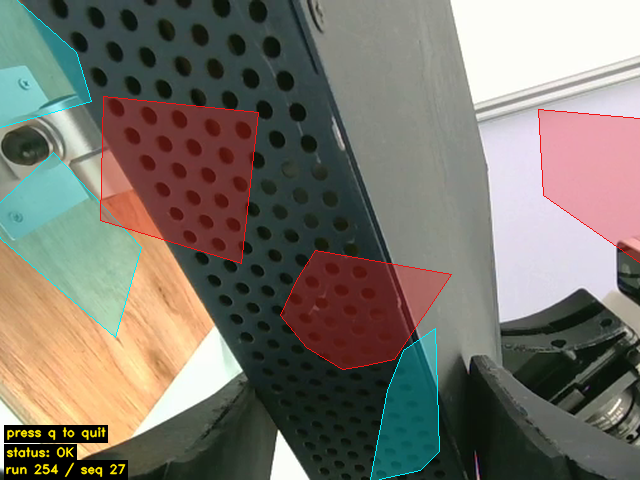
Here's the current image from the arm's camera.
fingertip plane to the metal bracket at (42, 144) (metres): 0.200
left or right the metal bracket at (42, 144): left
